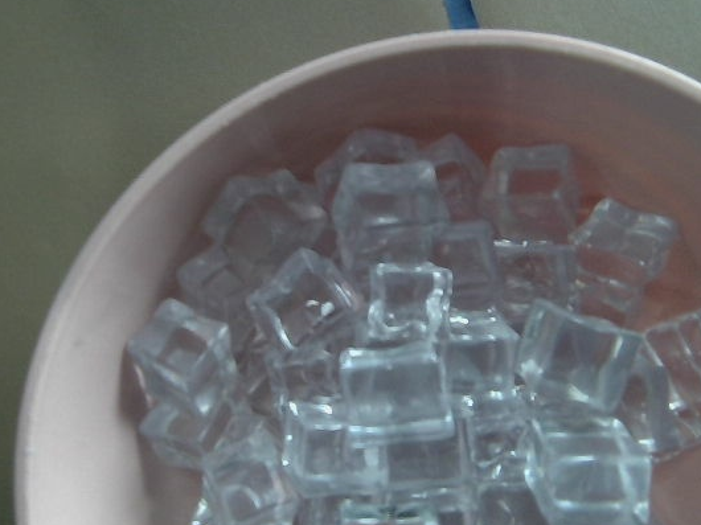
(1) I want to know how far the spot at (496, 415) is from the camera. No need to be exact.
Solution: Approx. 167 mm.
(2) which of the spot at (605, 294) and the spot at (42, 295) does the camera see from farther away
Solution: The spot at (42, 295).
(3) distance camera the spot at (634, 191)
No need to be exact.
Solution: Approx. 176 mm.
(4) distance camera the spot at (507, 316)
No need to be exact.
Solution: Approx. 175 mm.
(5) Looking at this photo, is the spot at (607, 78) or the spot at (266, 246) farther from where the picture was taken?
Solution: The spot at (266, 246).
